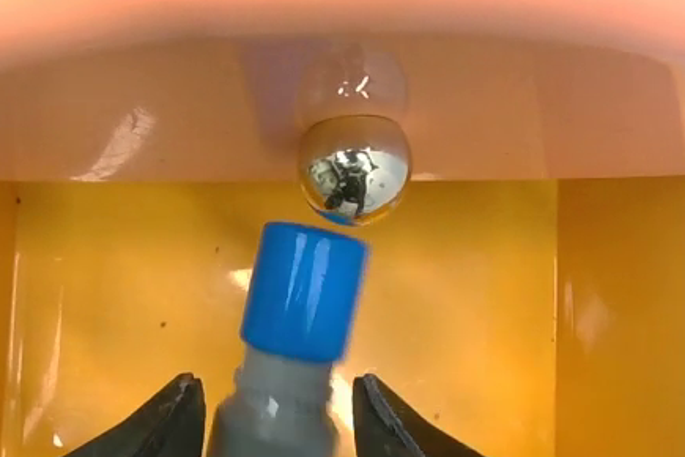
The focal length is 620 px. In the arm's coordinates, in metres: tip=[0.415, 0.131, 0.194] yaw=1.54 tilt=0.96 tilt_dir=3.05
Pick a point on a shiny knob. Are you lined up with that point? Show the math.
Shiny knob: at (355, 158)
Where the gripper would land if lowered vertically: (275, 388)
Error right in the image ≈ 0.013 m
Error up in the image ≈ 0.046 m
Image right, in the arm's axes = (cos(yaw), sin(yaw)) = (cos(1.54), sin(1.54)) = (0.031, 1.000)
Image up, in the arm's axes = (-sin(yaw), cos(yaw)) = (-1.000, 0.031)
Move = error right × image right + error up × image up = 0.013 × (0.031, 1.000) + 0.046 × (-1.000, 0.031) = (-0.046, 0.014) m
New position = tip + move = (0.415, 0.131) + (-0.046, 0.014) = (0.369, 0.145) m
Length of the move = √((-0.046)² + 0.014²) = 0.048 m
Lined up (within 0.02 m)? 0.048 ≥ 0.02, so no
